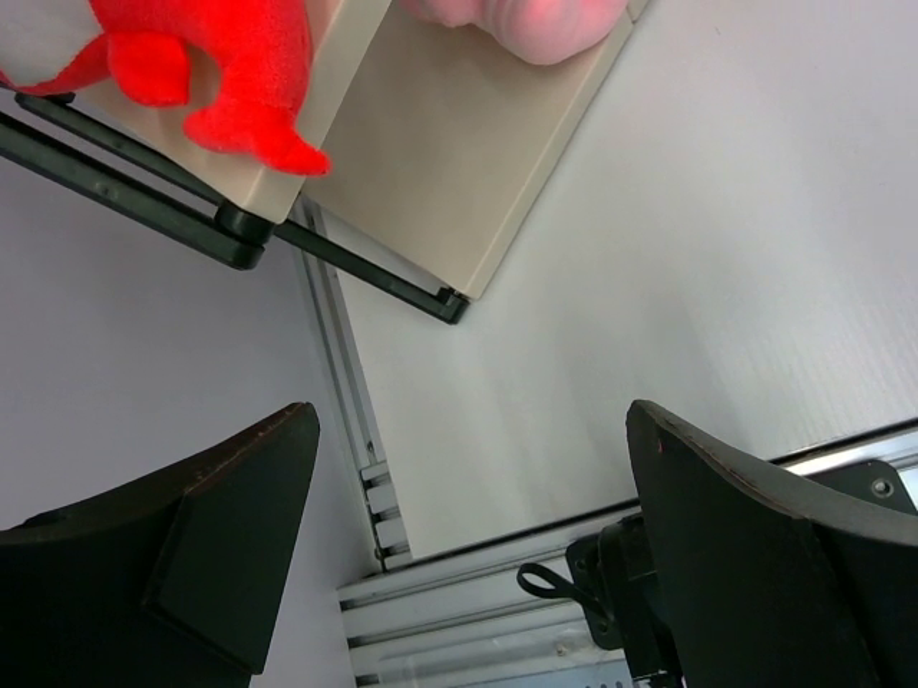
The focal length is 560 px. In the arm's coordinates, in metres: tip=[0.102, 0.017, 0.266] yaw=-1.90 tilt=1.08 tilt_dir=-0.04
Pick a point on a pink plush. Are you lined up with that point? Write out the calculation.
Pink plush: pixel (542, 32)
Going straight down, the gripper lands at: (652, 421)
Offset right in the image: about -0.034 m
Offset up in the image: about 0.230 m
Image right, in the arm's axes = (cos(yaw), sin(yaw)) = (cos(-1.90), sin(-1.90)) = (-0.323, -0.946)
Image up, in the arm's axes = (-sin(yaw), cos(yaw)) = (0.946, -0.323)
Move = offset right * image right + offset up * image up = -0.034 * (-0.323, -0.946) + 0.230 * (0.946, -0.323) = (0.229, -0.042) m
New position = tip + move = (0.102, 0.017) + (0.229, -0.042) = (0.331, -0.025) m
Length of the move = sqrt(0.229^2 + (-0.042)^2) = 0.233 m
Lined up (within 0.02 m)? 0.233 >= 0.02, so no
